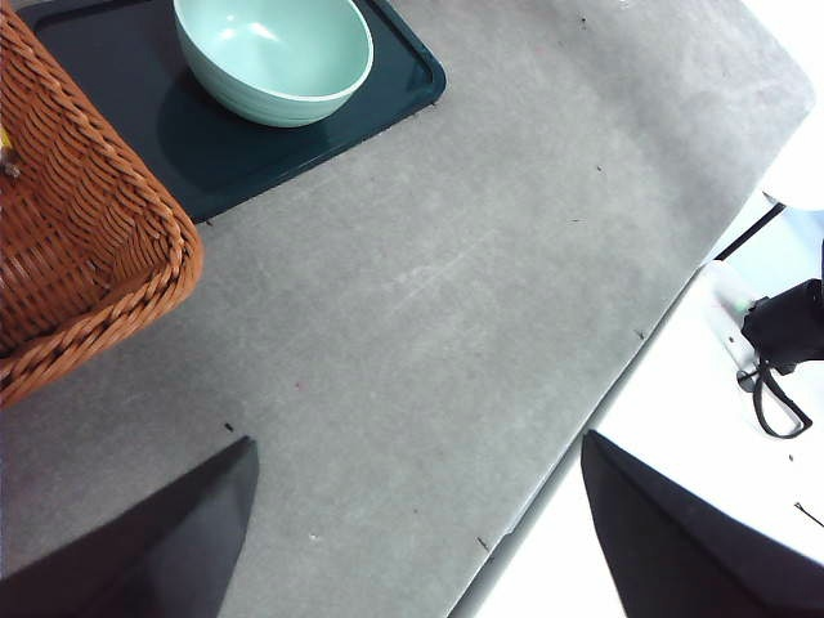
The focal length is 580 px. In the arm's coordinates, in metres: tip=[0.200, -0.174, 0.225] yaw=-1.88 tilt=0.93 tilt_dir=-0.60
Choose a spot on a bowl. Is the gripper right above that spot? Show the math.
Bowl: at (281, 61)
Spot straight below the gripper: (274, 562)
Error right in the image ≈ -0.038 m
Error up in the image ≈ 0.321 m
Image right, in the arm's axes = (cos(yaw), sin(yaw)) = (cos(-1.88), sin(-1.88)) = (-0.304, -0.953)
Image up, in the arm's axes = (-sin(yaw), cos(yaw)) = (0.953, -0.304)
Move = error right × image right + error up × image up = -0.038 × (-0.304, -0.953) + 0.321 × (0.953, -0.304) = (0.317, -0.061) m
Target = tip + move = (0.200, -0.174) + (0.317, -0.061) = (0.517, -0.235) m
Length of the move = √(0.317² + (-0.061)²) = 0.323 m
Lined up (within 0.02 m)? 0.323 ≥ 0.02, so no
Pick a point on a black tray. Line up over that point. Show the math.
Black tray: at (213, 157)
Spot straight below the gripper: (274, 562)
Error right in the image ≈ -0.068 m
Error up in the image ≈ 0.226 m
Image right, in the arm's axes = (cos(yaw), sin(yaw)) = (cos(-1.88), sin(-1.88)) = (-0.304, -0.953)
Image up, in the arm's axes = (-sin(yaw), cos(yaw)) = (0.953, -0.304)
Move = error right × image right + error up × image up = -0.068 × (-0.304, -0.953) + 0.226 × (0.953, -0.304) = (0.236, -0.004) m
Target = tip + move = (0.200, -0.174) + (0.236, -0.004) = (0.436, -0.178) m
Length of the move = √(0.236² + (-0.004)²) = 0.236 m
Lined up to begin with (within 0.02 m)? 0.236 ≥ 0.02, so no
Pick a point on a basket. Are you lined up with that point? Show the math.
Basket: at (101, 254)
Spot straight below the gripper: (274, 562)
Error right in the image ≈ -0.108 m
Error up in the image ≈ 0.137 m
Image right, in the arm's axes = (cos(yaw), sin(yaw)) = (cos(-1.88), sin(-1.88)) = (-0.304, -0.953)
Image up, in the arm's axes = (-sin(yaw), cos(yaw)) = (0.953, -0.304)
Move = error right × image right + error up × image up = -0.108 × (-0.304, -0.953) + 0.137 × (0.953, -0.304) = (0.163, 0.061) m
Target = tip + move = (0.200, -0.174) + (0.163, 0.061) = (0.363, -0.113) m
Length of the move = √(0.163² + 0.061²) = 0.174 m
Lined up (within 0.02 m)? 0.174 ≥ 0.02, so no
